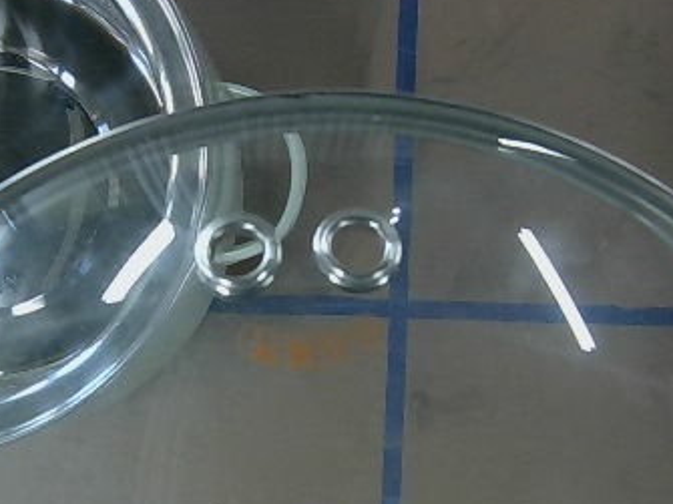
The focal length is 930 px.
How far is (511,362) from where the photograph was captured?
473 millimetres

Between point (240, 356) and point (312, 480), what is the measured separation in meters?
0.074

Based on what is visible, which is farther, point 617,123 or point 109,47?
point 617,123

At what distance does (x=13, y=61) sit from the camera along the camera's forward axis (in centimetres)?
45.4

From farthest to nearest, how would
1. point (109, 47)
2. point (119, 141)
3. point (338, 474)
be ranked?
point (338, 474) > point (109, 47) > point (119, 141)

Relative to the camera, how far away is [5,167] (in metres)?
0.455

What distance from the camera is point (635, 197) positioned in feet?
0.624

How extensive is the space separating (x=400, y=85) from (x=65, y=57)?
0.170 meters

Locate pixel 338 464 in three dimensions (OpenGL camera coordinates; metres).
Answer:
(0.001, -0.109, -0.471)

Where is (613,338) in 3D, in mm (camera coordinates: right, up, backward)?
(136, -43, -463)

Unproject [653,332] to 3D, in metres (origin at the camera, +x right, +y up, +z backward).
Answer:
(0.154, -0.040, -0.459)

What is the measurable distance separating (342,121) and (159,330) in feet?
0.471

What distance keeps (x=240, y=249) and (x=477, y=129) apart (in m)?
0.082

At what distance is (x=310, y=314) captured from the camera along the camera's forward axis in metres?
0.471

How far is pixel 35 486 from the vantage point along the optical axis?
1.380ft

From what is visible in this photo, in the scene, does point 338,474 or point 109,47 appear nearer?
point 109,47

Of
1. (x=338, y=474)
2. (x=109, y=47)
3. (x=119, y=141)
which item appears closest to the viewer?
(x=119, y=141)

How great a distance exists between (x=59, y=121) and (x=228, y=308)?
0.406 feet

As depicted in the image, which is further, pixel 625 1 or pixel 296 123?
pixel 625 1

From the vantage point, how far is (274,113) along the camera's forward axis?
0.190 metres

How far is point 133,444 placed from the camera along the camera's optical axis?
0.443m

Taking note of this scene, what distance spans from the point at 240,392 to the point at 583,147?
1.006 ft

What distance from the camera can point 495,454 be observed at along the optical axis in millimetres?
473
